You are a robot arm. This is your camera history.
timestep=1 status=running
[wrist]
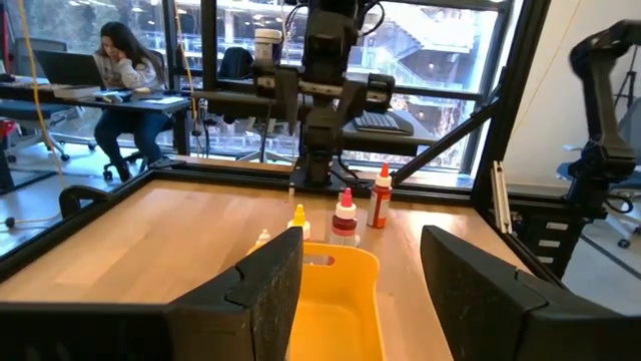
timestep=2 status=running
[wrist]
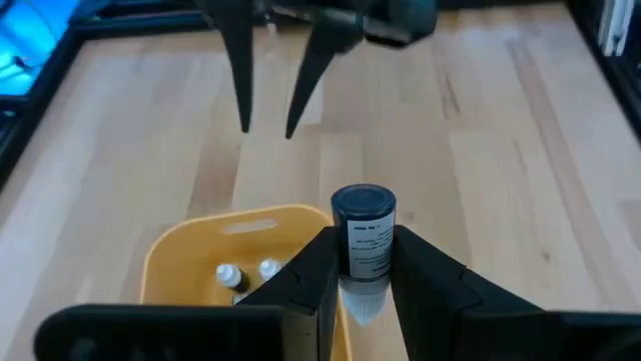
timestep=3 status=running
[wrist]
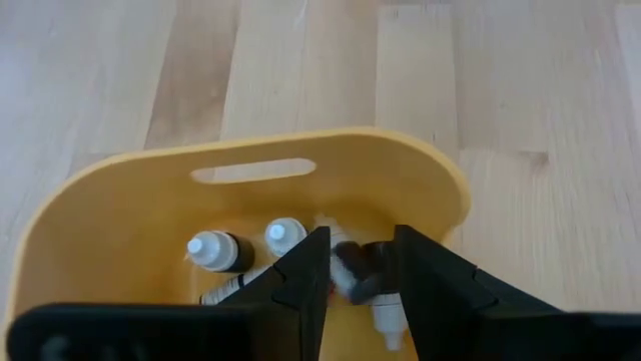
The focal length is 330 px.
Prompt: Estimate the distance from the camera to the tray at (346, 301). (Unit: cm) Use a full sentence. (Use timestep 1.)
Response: The photo places the tray at (346, 301) at a depth of 39.0 cm.

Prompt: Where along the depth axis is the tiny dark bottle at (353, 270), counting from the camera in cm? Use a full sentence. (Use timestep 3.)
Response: The z-distance from the camera to the tiny dark bottle at (353, 270) is 13.6 cm.

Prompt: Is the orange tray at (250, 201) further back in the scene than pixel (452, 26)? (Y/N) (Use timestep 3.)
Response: N

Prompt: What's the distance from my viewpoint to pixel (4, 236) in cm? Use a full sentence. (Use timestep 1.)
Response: By my estimate, pixel (4, 236) is 184.6 cm from the camera.

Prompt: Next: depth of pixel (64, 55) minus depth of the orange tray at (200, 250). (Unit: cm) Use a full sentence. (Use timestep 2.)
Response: Pixel (64, 55) is farther from the camera than the orange tray at (200, 250) by 19.8 cm.

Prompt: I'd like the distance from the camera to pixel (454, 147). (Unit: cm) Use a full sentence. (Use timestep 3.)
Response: Pixel (454, 147) appears at a camera distance of 17.6 cm.

